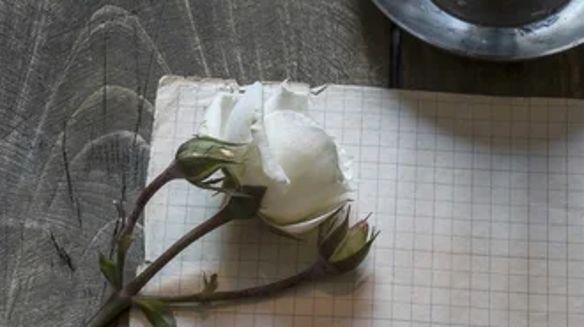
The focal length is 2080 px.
The vector from the white rose at pixel (x=284, y=154) to point (x=186, y=114) has a length of 7.3 centimetres.
Judging by eye, the rose petal at pixel (x=303, y=170) is 74.0 centimetres from the camera.
The rose petal at pixel (x=303, y=170) lies at a distance from point (x=577, y=124) of about 11.5 centimetres.
Looking through the camera, the white rose is about 73.9 centimetres away.
Judging by eye, point (x=521, y=177) is 78.0 centimetres from the camera.
In camera coordinates, point (x=577, y=124) has a depth of 79.0 centimetres.
